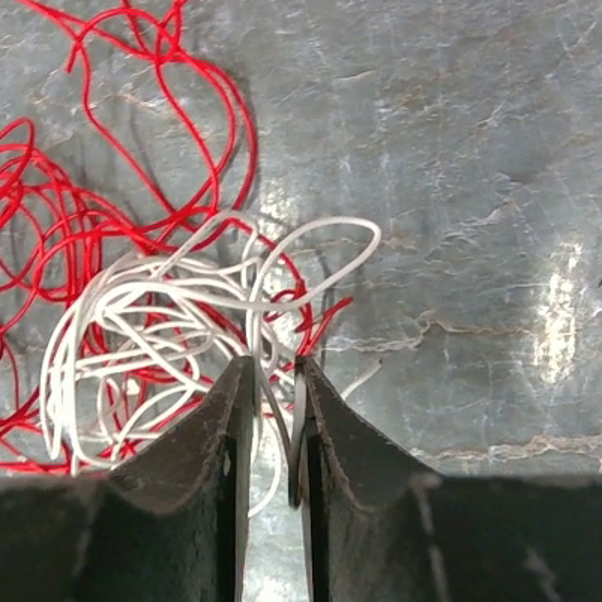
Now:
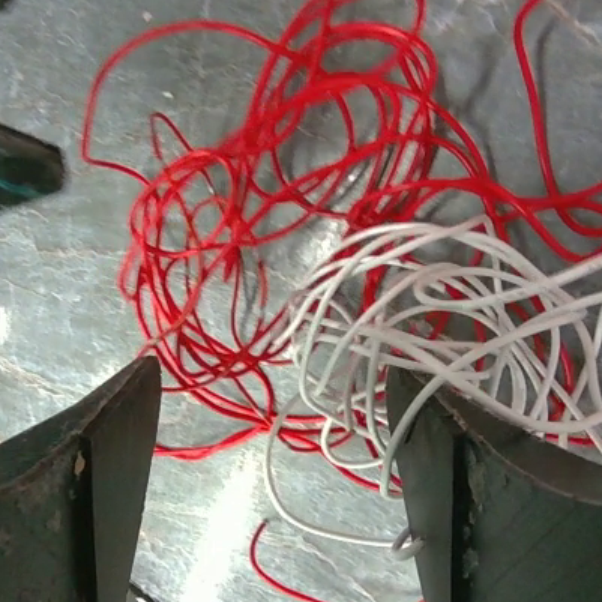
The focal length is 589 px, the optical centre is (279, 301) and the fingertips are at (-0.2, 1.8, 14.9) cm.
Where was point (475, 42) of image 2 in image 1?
[93, 136]
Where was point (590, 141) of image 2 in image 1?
[182, 174]
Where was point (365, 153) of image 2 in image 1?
[53, 237]
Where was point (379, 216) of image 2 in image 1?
[79, 277]
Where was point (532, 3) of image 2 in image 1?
[114, 99]
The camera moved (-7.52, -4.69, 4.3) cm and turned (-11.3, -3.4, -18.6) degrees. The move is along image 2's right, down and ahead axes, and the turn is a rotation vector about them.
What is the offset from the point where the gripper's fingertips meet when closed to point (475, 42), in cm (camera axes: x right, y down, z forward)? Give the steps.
In image 1: (93, 136)
Lens distortion: small
With the camera's turn undone = (93, 136) rotated by (11.3, 3.4, 18.6) degrees = (202, -44)
Shift in x = 202 - 475 = -273 px
Pixels from centre = 202 - 279 = -77 px
Depth = (focal length × move right - pixels from centre × move ahead) / shift = (589 × (-7.52) - (-77) × 4.3) / (-273) = (-4429.28 - (-331.1)) / (-273) = -4098.18 / (-273) = 15.0 cm
Right of the camera = (x - centre x) × depth / focal length = (475 - 279) × 15.0 / 589 = 5.0 cm
Down from the camera = (y - centre y) × depth / focal length = (42 - 301) × 15.0 / 589 = -6.6 cm
Offset = (right, down, depth) - fingertips = (5.0, -6.6, 15.0) - (-0.2, 1.8, 14.9) = (5.2, -8.4, 0.1) cm
Between the fingers? no
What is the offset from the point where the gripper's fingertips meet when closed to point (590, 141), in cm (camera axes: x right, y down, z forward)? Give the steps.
In image 1: (182, 174)
Lens distortion: small
With the camera's turn undone = (182, 174) rotated by (11.3, 3.4, 18.6) degrees = (279, 28)
Shift in x = 279 - 590 = -311 px
Pixels from centre = 279 - 279 = 0 px
Depth = (focal length × move right - pixels from centre × move ahead) / shift = (589 × (-7.52) - 0 × 4.3) / (-311) = (-4429.28 - 0) / (-311) = -4429.28 / (-311) = 14.2 cm
Right of the camera = (x - centre x) × depth / focal length = (590 - 279) × 14.2 / 589 = 7.5 cm
Down from the camera = (y - centre y) × depth / focal length = (141 - 301) × 14.2 / 589 = -3.9 cm
Offset = (right, down, depth) - fingertips = (7.5, -3.9, 14.2) - (-0.2, 1.8, 14.9) = (7.7, -5.7, -0.7) cm
Between the fingers? no
